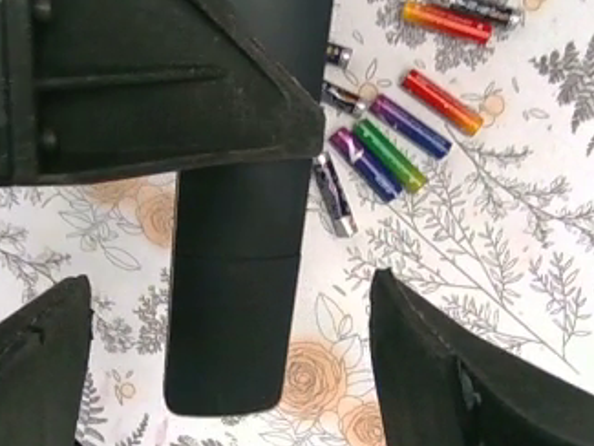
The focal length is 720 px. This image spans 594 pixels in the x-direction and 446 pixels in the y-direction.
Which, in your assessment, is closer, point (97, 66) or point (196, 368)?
point (97, 66)

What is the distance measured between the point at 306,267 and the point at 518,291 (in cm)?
10.4

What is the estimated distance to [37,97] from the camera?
15.4 centimetres

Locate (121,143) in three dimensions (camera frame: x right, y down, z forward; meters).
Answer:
(-0.043, -0.020, 0.174)

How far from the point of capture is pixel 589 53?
0.35m

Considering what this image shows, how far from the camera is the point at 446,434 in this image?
101 mm

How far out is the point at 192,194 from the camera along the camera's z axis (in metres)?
0.20

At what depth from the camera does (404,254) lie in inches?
14.22

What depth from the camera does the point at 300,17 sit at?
188 millimetres

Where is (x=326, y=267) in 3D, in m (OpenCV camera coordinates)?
(0.014, 0.022, 0.362)

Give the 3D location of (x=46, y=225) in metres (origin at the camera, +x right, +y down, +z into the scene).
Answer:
(-0.129, 0.001, 0.360)

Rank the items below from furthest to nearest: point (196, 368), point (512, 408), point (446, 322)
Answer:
point (196, 368)
point (446, 322)
point (512, 408)

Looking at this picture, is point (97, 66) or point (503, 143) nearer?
point (97, 66)

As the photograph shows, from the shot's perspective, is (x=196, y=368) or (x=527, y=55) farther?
(x=527, y=55)

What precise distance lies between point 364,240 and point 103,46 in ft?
0.71

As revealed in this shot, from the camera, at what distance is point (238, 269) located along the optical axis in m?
0.21

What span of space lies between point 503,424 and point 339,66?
291 mm

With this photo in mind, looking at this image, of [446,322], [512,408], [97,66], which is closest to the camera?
[512,408]

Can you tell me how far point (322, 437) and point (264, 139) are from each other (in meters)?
0.22

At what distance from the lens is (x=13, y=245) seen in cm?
36.0

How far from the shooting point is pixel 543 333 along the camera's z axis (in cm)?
36.4

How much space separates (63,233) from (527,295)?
0.767 feet

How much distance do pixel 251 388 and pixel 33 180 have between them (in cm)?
10.4
